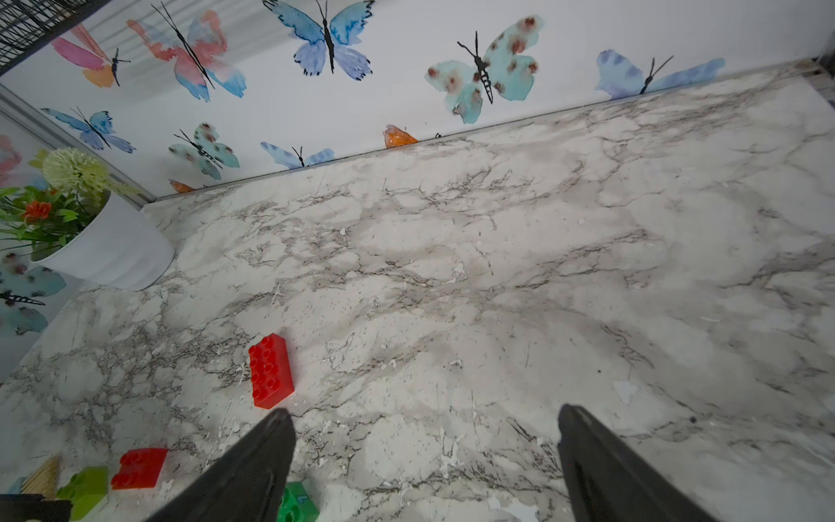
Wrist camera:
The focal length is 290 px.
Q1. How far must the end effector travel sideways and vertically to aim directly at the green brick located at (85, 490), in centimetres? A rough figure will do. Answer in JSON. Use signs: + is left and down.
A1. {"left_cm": 34, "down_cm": 24}

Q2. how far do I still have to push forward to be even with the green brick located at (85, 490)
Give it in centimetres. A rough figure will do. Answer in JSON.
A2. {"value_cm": 10}

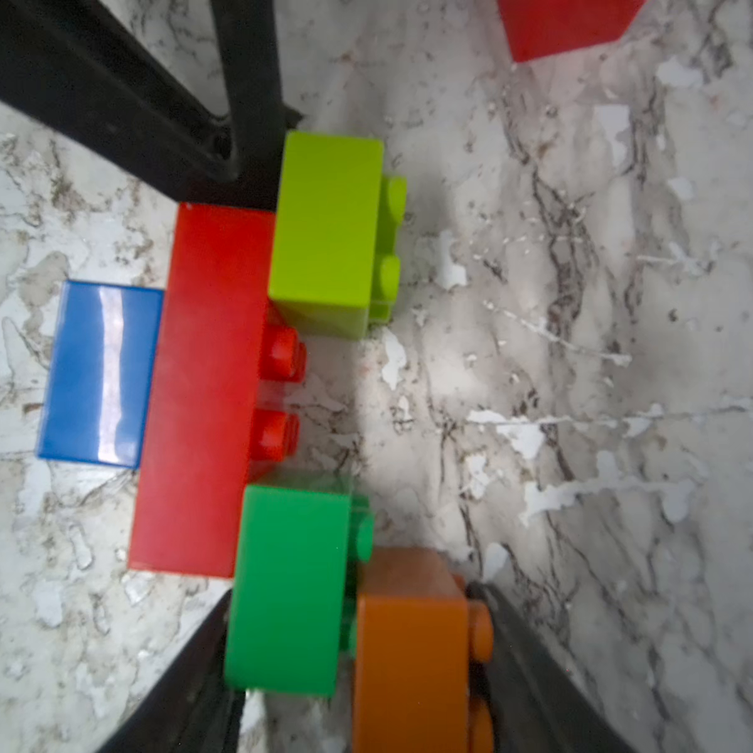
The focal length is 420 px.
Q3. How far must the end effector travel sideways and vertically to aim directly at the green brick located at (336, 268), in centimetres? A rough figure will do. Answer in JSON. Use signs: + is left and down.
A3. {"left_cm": 0, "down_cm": -7}

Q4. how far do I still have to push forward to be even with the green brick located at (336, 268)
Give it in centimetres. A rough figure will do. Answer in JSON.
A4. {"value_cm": 2}

